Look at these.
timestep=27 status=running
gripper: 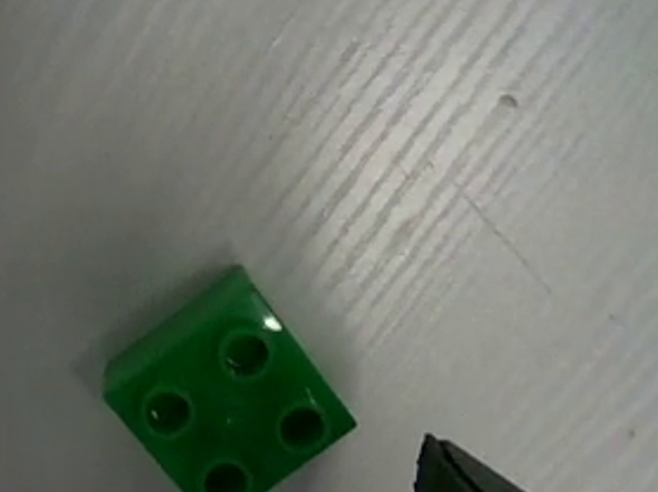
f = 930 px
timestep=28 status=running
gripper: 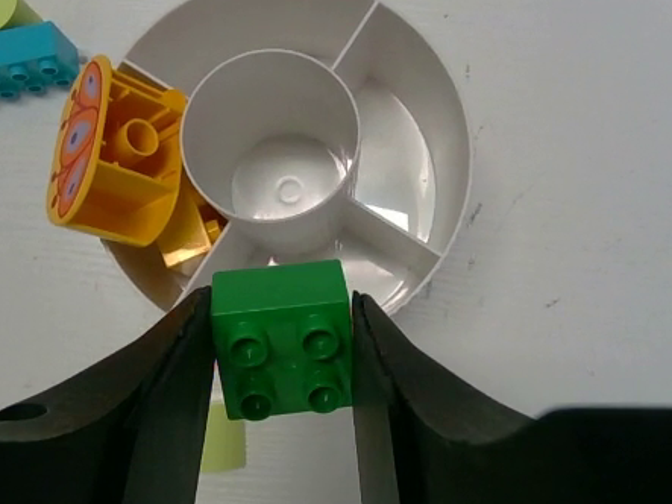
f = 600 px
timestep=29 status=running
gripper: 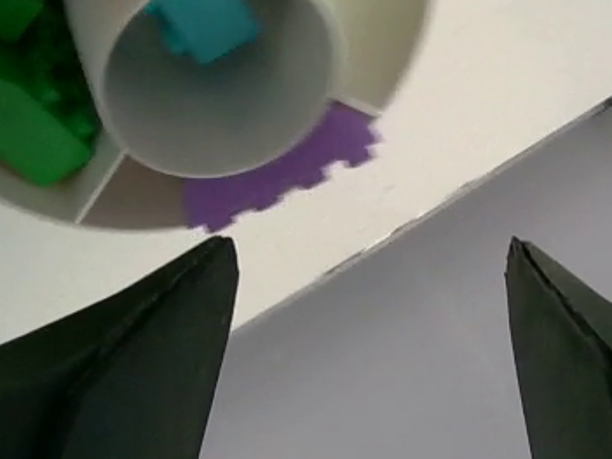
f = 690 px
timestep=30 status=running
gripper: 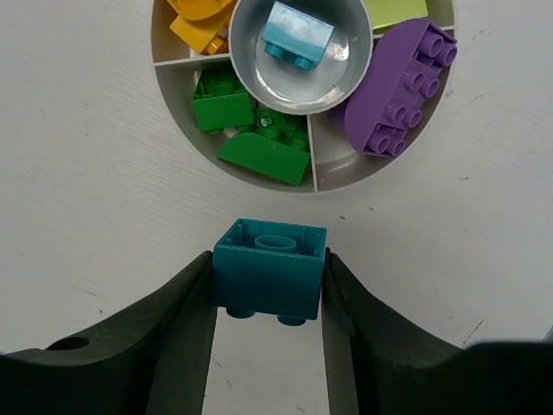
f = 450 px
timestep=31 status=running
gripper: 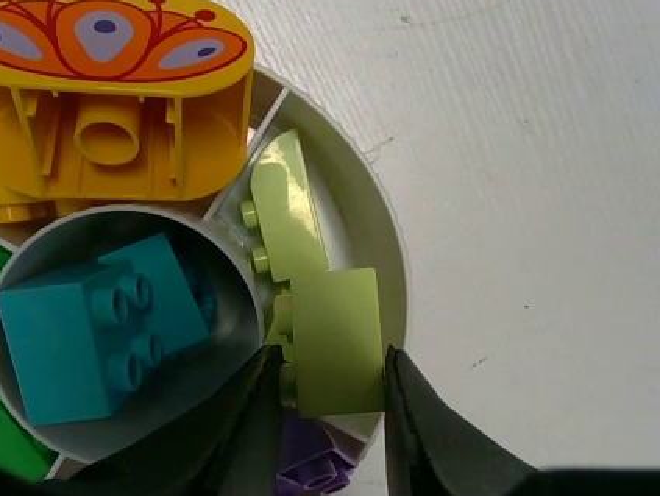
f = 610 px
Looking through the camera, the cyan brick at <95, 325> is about 13.4 centimeters away.
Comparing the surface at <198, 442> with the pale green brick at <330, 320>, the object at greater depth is the pale green brick at <330, 320>.
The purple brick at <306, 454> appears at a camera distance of 15.4 centimeters.
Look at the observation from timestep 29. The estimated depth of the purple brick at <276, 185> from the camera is 21.0 centimeters.
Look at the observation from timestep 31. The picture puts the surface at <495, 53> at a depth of 27.1 centimeters.
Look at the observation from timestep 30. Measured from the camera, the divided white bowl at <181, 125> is 23.2 centimeters away.
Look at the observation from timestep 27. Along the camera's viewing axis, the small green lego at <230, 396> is 15.1 centimeters out.
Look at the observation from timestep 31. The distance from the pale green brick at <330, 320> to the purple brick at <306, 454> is 4.2 centimeters.
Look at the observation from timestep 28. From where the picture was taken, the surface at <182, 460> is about 10.5 centimeters away.
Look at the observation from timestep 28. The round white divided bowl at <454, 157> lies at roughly 24.6 centimeters from the camera.
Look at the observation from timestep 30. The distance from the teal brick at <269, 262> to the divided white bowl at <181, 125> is 13.0 centimeters.
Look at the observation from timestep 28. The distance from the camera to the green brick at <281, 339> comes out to 13.6 centimeters.
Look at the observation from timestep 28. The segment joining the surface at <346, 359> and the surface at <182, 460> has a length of 4.8 centimeters.
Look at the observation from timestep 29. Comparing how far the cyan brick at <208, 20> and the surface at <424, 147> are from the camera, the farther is the surface at <424, 147>.
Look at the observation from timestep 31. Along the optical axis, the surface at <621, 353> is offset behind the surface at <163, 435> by 20.4 centimeters.
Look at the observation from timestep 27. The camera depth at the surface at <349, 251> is 17.2 centimeters.
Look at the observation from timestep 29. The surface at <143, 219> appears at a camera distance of 23.3 centimeters.
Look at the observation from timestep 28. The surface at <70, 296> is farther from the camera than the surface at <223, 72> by 10.8 centimeters.
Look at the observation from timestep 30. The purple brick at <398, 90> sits 19.8 centimeters from the camera.
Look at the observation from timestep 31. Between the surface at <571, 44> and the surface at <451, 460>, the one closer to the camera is the surface at <451, 460>.
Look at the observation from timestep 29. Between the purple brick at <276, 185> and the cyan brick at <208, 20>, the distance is 5.2 centimeters.
